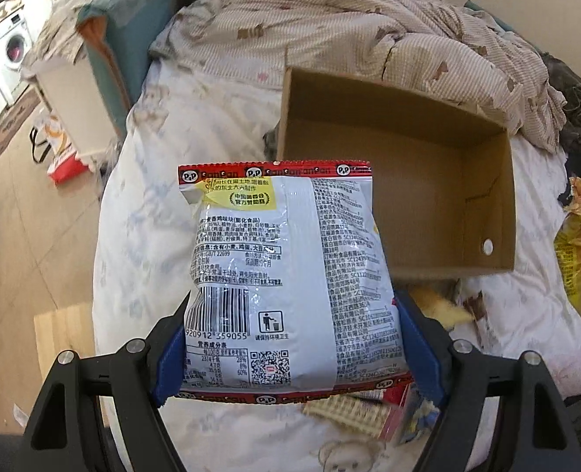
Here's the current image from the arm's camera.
For the cardboard box at column 437, row 185 and the white snack bag at column 288, row 272, how much farther from the camera is the first? Report lengths in metres. Leave out the unit.

0.233

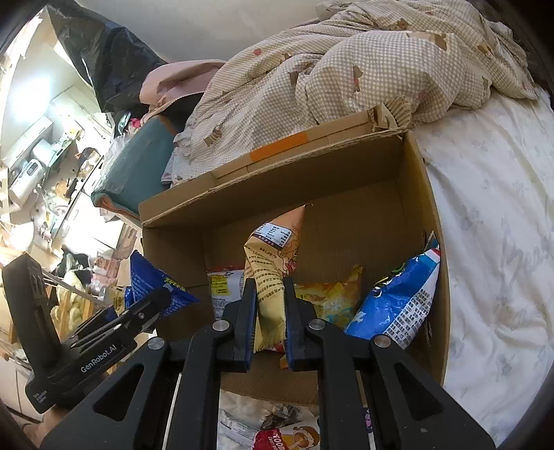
For the yellow packet at column 329, row 294 and the open cardboard box at column 429, row 222, how much farther from the camera is the first? Report lengths in metres. Leave out the unit.

0.071

